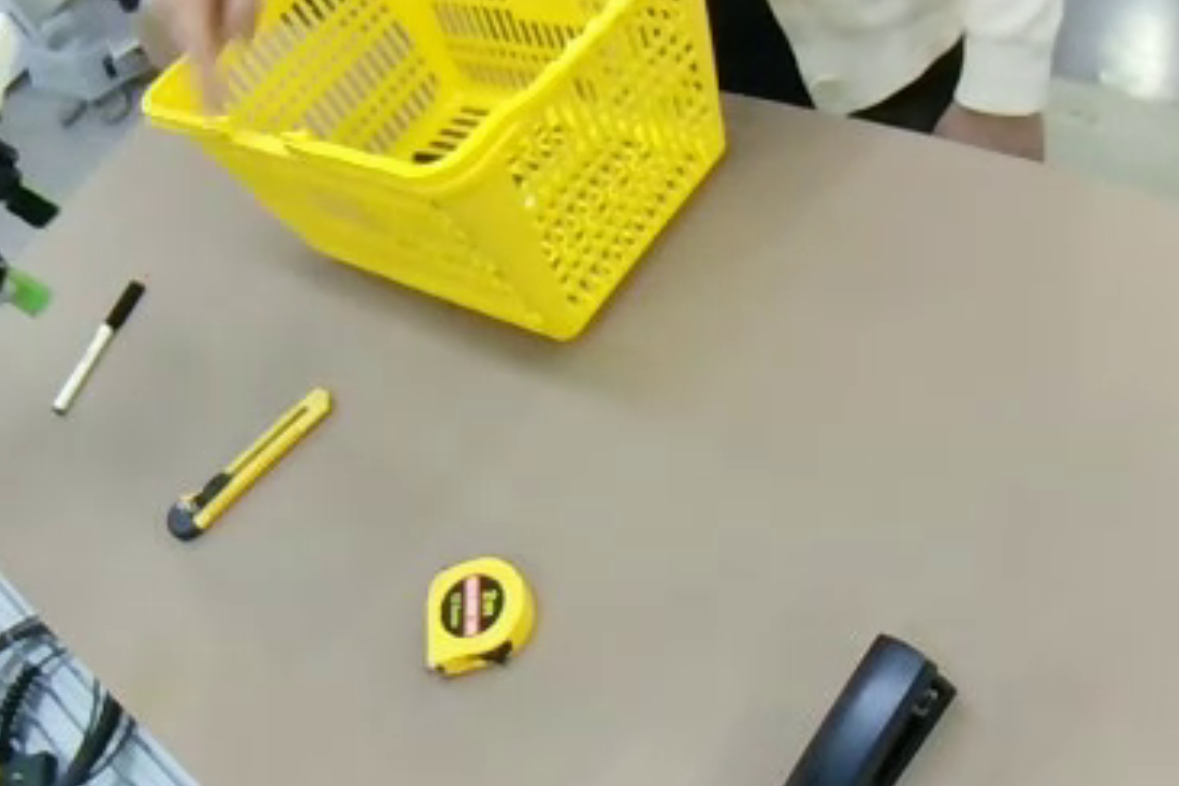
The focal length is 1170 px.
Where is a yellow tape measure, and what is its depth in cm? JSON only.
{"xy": [478, 616], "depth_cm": 62.8}
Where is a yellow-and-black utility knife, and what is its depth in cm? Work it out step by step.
Pixel: (249, 465)
Endpoints: (173, 533), (329, 393)
Apparent size = √((329 − 173)² + (533 − 393)²) = 210 px
Physical size ≈ 14.6 cm
Distance = focal length × physical size / apparent size = 1170 × 14.6 / 210 = 81.3 cm
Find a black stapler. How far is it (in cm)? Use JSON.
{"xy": [855, 761], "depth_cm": 48.8}
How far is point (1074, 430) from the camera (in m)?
0.580
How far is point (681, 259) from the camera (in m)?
0.741
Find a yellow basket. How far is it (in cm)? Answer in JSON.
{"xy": [455, 95], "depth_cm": 91.0}
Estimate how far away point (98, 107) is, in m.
3.335
